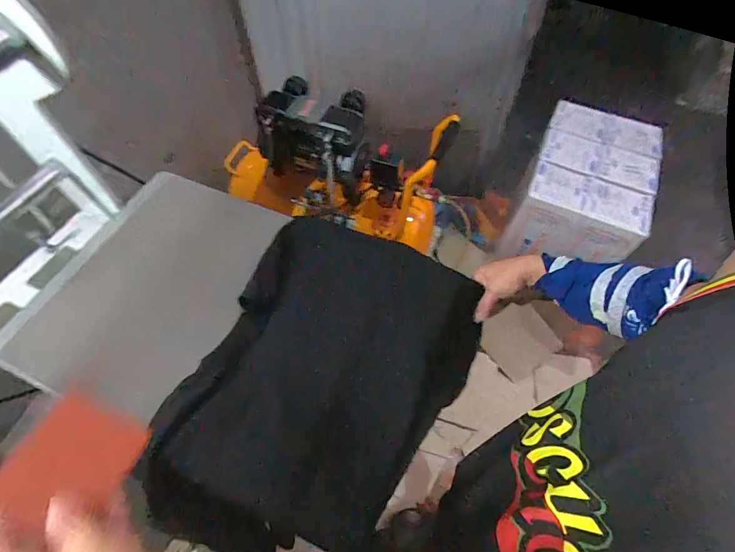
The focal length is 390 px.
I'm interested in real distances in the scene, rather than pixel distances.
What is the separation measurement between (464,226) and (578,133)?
1.871 feet

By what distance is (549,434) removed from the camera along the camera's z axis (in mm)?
310

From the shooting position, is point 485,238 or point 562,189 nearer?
point 562,189

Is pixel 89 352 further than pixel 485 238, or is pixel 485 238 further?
pixel 485 238

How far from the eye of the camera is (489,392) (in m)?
1.411

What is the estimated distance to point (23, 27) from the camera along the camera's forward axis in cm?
40.4

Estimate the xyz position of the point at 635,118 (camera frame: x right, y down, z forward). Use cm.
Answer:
(82.3, -48.3, 118.8)

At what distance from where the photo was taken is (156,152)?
1051 millimetres

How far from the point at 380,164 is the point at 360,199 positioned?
117 mm

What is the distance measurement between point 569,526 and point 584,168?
109.1 centimetres

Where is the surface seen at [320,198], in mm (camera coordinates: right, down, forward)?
(-137, -227, 1125)

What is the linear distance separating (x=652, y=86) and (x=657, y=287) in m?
1.120

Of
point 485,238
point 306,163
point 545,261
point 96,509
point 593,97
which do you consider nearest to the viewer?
point 96,509

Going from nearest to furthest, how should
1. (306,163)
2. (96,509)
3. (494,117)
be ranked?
(96,509) < (306,163) < (494,117)

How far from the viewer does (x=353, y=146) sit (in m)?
0.974

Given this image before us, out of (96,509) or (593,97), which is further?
(593,97)

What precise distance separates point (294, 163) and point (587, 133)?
857mm

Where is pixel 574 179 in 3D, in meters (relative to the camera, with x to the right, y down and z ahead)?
(0.571, -0.266, 1.065)

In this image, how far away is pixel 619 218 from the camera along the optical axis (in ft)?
3.291

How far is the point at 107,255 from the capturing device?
0.657m

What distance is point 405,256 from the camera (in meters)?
0.631

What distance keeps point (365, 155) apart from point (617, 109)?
81.8 centimetres

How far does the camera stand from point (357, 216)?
1.147m
